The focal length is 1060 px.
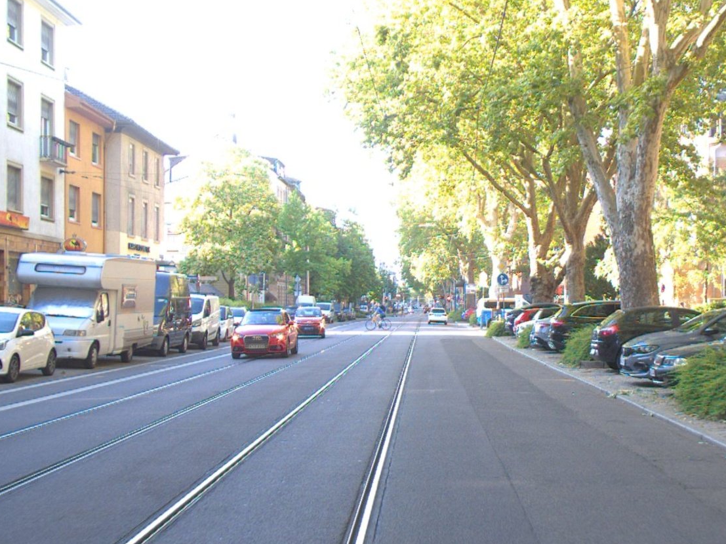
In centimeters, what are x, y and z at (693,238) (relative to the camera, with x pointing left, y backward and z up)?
(-2208, -6949, 214)

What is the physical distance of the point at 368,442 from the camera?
1199 cm

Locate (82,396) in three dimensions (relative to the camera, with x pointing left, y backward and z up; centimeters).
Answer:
(488, -1890, -208)

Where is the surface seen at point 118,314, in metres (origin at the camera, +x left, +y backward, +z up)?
(6.67, -29.54, -1.12)

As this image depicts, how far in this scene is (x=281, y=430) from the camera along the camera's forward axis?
13.4 m

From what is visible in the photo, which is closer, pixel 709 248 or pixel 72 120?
pixel 72 120

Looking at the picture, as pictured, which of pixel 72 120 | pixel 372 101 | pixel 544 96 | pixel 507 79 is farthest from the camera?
pixel 72 120

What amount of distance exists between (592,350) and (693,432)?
11404mm

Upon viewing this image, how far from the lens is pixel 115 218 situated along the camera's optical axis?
53.6 m

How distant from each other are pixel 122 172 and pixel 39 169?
9.19 m

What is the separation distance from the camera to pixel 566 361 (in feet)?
95.6

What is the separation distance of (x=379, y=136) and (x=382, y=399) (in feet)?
82.7

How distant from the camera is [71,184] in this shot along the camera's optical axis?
48.6 m

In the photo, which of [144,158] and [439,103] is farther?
[144,158]

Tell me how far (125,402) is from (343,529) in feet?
35.1

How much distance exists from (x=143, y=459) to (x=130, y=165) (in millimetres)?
46214

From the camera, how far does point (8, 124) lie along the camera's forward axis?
41.5m

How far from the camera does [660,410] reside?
608 inches

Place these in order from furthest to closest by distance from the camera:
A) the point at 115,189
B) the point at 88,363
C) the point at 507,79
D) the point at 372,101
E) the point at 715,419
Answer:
the point at 115,189
the point at 372,101
the point at 507,79
the point at 88,363
the point at 715,419

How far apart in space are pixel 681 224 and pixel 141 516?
58.6m

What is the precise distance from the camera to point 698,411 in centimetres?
1468

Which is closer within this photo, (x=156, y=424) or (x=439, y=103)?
(x=156, y=424)

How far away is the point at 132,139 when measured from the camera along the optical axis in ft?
182
